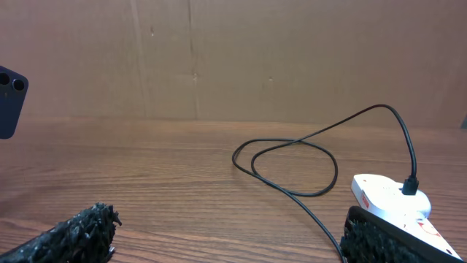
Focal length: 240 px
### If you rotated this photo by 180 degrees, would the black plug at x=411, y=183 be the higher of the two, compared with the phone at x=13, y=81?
yes

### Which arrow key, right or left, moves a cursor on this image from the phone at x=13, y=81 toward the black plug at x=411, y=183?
right

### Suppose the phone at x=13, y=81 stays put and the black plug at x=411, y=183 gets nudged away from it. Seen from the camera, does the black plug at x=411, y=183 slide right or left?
right

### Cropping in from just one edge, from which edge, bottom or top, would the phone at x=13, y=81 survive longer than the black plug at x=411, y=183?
bottom

